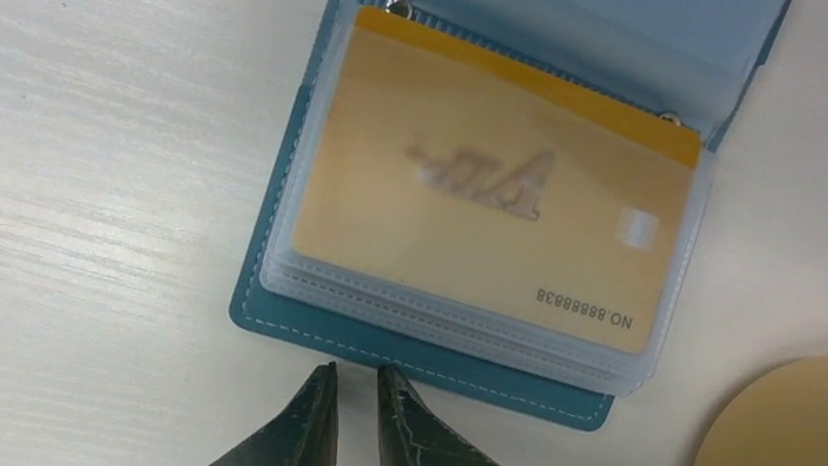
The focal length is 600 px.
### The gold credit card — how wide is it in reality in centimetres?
5 centimeters

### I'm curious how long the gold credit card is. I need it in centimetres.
8 centimeters

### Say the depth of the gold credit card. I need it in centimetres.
13 centimeters

